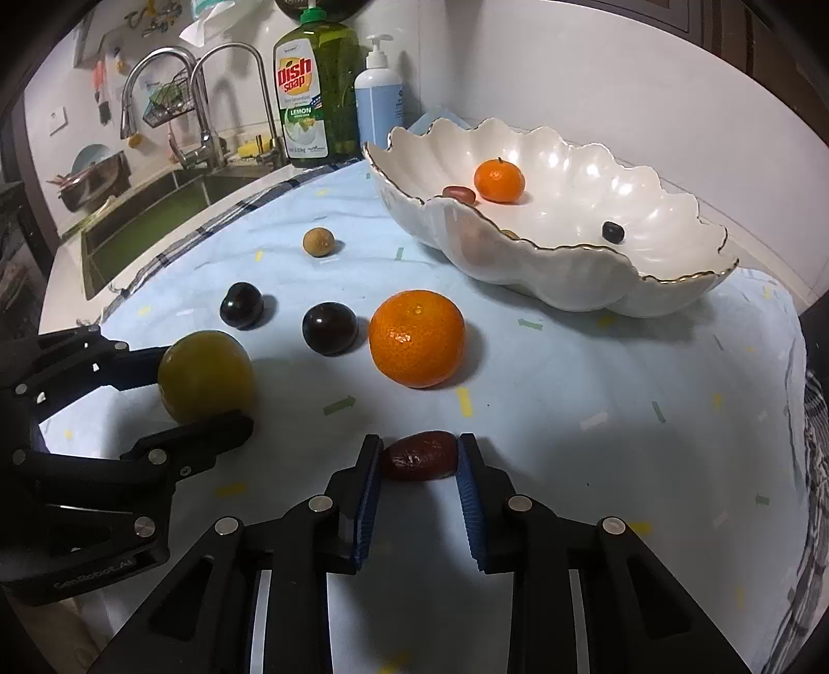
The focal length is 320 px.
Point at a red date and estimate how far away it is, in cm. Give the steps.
Pixel: (427, 454)
Edge pixels: (415, 434), (422, 480)
Size in pixels = √((422 - 415)² + (480 - 434)²) = 47 px
Real size ≈ 1.8 cm
Depth = focal length · real size / size in pixels = 320 · 1.8 / 47 = 12.3 cm
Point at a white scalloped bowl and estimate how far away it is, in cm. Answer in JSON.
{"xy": [669, 258], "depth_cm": 18.3}
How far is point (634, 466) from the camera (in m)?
0.117
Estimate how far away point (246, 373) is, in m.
0.125
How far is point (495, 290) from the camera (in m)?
0.189
